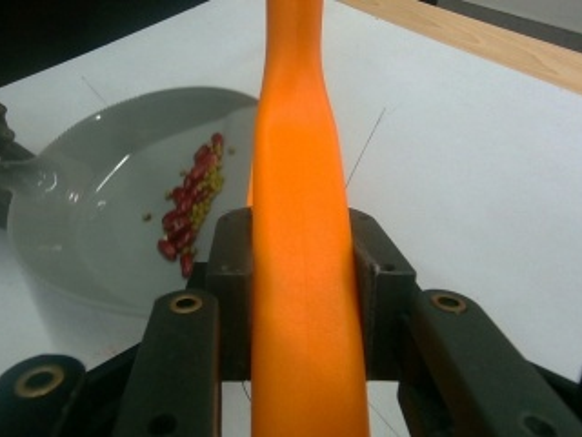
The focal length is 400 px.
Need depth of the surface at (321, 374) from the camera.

73 mm

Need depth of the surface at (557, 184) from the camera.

280 mm

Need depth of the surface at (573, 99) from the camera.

336 mm

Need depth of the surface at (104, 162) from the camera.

281 mm

